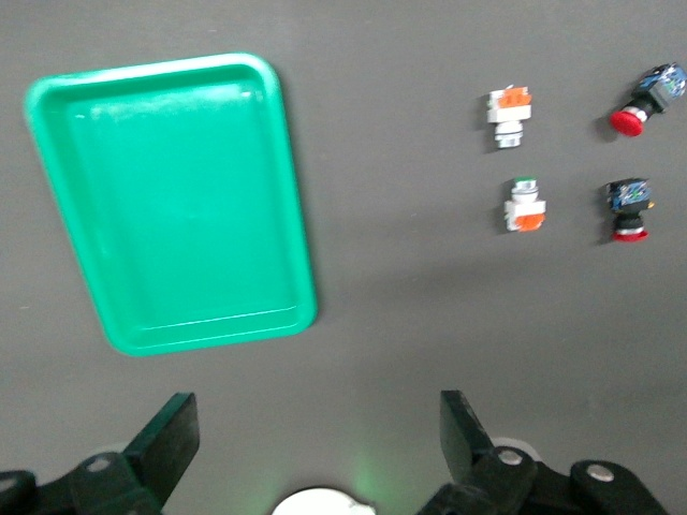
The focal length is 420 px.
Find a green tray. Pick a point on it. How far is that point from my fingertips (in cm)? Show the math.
Where the fingertips would meet: at (320, 419), depth ~ 16.4 cm
Green tray: at (167, 161), depth ~ 48.1 cm
Forward = object depth - fingertip depth = 48.1 - 16.4 = 31.7 cm
Right of the fingertips ~ -19.8 cm
Down from the fingertips ~ -17.9 cm
Total distance = sqrt(forward**2 + right**2 + down**2) = sqrt(31.7**2 + (-19.8)**2 + (-17.9)**2) = 41.4 cm
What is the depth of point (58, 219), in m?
0.497
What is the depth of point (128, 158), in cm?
47.8
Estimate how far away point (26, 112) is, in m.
0.456
